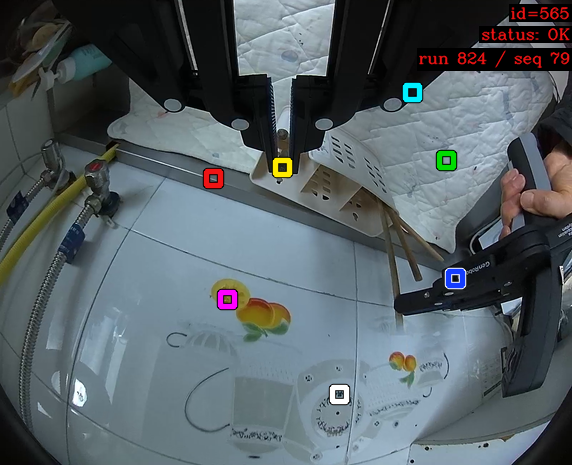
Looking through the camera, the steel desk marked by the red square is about 314 millimeters away.
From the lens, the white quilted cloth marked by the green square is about 328 millimeters away.
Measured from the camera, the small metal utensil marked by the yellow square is 118 millimeters away.
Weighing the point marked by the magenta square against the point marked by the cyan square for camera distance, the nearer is the point marked by the cyan square.
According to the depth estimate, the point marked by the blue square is 102 millimeters from the camera.
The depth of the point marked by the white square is 199 millimeters.
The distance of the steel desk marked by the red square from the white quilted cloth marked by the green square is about 418 millimeters.
